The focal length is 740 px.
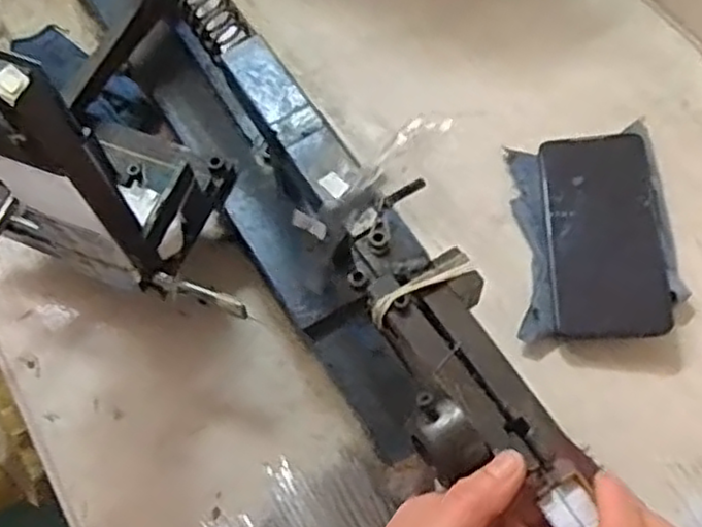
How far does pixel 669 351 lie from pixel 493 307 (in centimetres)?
12.5

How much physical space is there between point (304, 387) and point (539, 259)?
0.195 meters

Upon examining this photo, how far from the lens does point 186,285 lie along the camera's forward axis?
467 millimetres

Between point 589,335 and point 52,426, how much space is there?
0.386m

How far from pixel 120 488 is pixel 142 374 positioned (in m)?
0.085

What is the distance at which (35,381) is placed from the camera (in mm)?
536

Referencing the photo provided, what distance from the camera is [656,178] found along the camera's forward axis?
56.6 cm

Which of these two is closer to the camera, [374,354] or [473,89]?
[374,354]

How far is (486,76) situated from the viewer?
2.085 feet

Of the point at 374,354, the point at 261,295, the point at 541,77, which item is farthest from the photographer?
the point at 541,77

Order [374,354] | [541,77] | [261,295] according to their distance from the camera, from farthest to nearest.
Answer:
[541,77] → [261,295] → [374,354]

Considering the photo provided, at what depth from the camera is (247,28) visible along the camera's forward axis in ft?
1.520

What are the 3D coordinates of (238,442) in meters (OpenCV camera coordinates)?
(-0.078, 0.125, 0.508)

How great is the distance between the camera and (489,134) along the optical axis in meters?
0.597

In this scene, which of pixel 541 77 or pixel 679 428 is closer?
pixel 679 428

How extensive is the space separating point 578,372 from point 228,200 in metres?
0.274

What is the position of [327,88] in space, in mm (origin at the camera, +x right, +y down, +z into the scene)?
(-21, -151, 647)

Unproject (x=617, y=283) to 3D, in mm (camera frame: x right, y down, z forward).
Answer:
(187, 14, 521)

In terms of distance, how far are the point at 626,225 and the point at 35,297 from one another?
0.446 metres

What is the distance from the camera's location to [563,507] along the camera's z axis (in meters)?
0.329

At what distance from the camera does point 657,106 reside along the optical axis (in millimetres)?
606

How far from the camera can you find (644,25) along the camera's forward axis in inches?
25.23

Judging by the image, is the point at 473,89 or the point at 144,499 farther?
the point at 473,89
